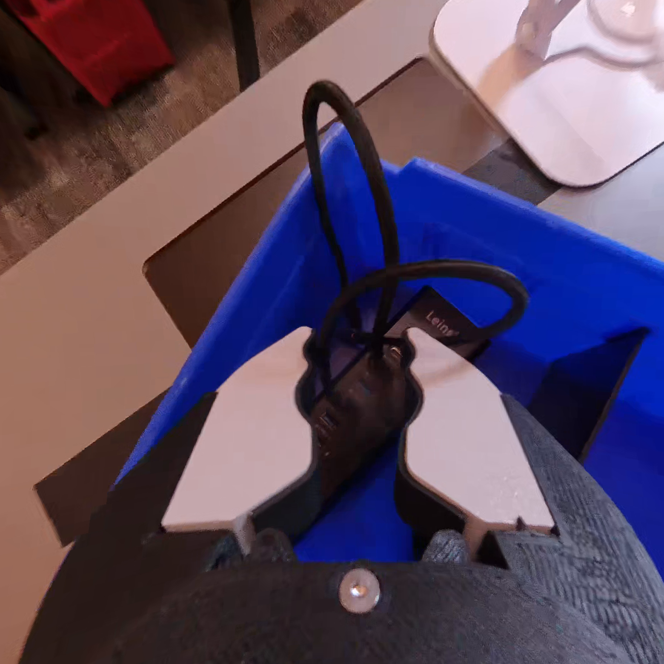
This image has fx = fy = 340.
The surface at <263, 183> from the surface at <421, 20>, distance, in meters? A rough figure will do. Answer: The actual distance between the surface at <263, 183> and the surface at <421, 20> is close to 0.16 metres.
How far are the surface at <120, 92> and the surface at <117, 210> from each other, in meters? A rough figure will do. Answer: The distance of the surface at <120, 92> from the surface at <117, 210> is about 1.34 metres.
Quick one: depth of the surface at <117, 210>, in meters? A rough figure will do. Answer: The estimated depth of the surface at <117, 210> from the camera is 0.28 metres.
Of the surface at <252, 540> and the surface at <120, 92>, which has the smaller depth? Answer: Between the surface at <252, 540> and the surface at <120, 92>, the lens is nearest to the surface at <252, 540>.
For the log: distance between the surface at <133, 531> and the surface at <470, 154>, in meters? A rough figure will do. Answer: As the crow flies, the surface at <133, 531> to the surface at <470, 154> is 0.26 metres.
